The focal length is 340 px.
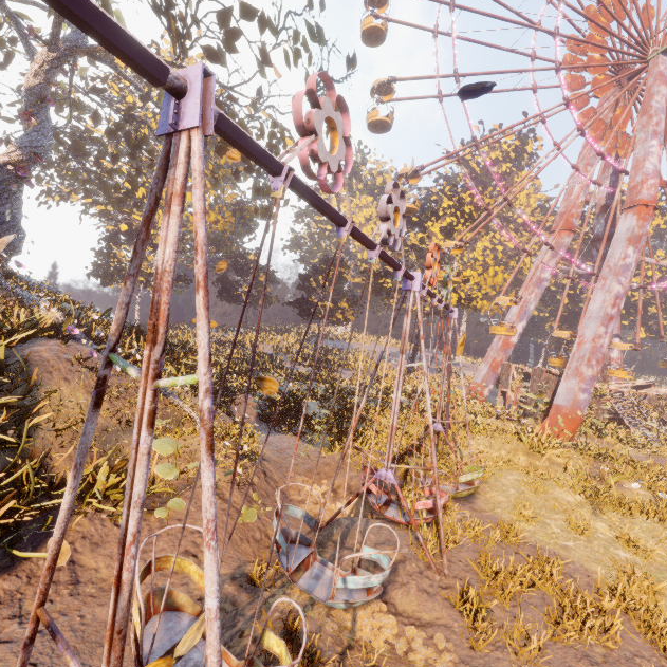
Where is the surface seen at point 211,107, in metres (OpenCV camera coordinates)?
(-0.81, -1.51, 2.26)

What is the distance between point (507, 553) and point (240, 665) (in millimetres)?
6501

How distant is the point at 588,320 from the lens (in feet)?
69.7

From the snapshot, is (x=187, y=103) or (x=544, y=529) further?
(x=544, y=529)

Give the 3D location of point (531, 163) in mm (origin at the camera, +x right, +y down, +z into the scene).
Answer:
(32046, -27595, 54788)

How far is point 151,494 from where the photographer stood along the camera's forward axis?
7.92m

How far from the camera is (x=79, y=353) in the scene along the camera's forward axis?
939cm

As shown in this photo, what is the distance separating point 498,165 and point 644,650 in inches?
2377

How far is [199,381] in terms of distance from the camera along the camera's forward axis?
204 centimetres

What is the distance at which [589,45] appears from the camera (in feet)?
77.9

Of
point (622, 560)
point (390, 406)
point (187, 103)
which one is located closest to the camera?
point (187, 103)

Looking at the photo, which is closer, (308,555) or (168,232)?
(168,232)

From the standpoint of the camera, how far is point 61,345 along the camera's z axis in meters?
9.64

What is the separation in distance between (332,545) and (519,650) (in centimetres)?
382

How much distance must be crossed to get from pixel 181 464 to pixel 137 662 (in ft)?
16.4

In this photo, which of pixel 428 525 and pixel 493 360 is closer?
pixel 428 525

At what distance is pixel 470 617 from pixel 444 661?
33.7 inches

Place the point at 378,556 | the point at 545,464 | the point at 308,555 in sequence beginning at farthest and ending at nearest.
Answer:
1. the point at 545,464
2. the point at 308,555
3. the point at 378,556

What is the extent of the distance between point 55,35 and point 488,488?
24602mm

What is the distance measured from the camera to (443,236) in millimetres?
33180

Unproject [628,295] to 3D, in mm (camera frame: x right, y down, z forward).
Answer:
(40473, -5236, 46338)

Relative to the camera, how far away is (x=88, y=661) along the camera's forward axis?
483 cm

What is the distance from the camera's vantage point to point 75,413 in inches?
325
